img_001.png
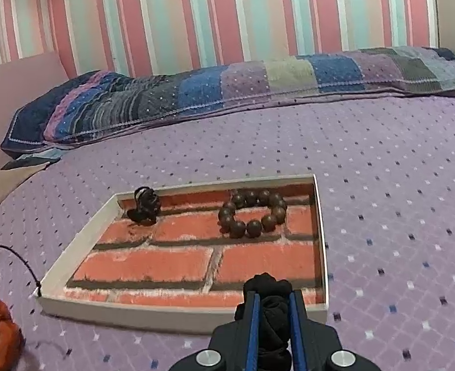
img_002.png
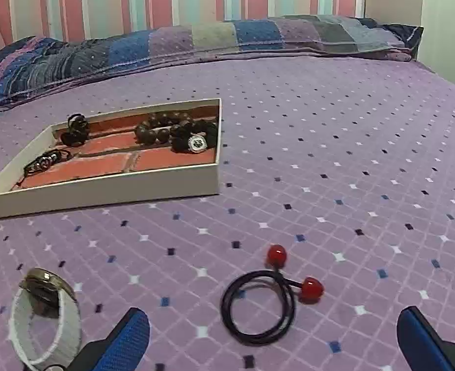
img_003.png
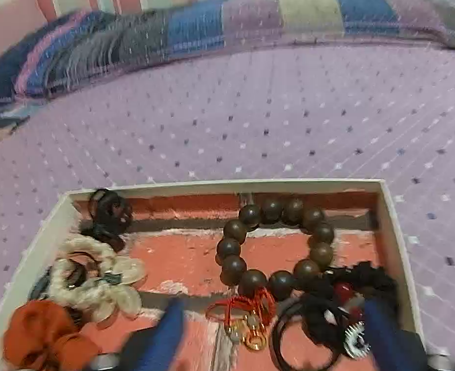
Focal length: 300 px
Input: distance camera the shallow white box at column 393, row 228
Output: Approximately 19.3 cm.
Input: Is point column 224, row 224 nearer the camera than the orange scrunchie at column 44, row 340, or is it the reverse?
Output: The orange scrunchie at column 44, row 340 is the nearer one.
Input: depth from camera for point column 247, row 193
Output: Around 27.1 cm.
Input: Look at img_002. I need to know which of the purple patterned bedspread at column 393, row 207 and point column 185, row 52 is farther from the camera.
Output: Point column 185, row 52.
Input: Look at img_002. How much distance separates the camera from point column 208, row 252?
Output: It's about 23.7 cm away.
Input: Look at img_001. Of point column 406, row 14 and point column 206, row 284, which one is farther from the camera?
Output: That would be point column 406, row 14.
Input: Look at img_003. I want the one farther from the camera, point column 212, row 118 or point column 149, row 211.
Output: I think point column 212, row 118.
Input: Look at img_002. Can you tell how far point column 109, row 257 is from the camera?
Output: Looks like 24.3 cm.
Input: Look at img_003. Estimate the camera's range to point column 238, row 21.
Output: Roughly 76.4 cm from the viewpoint.
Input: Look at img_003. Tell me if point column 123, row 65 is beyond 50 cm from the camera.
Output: yes
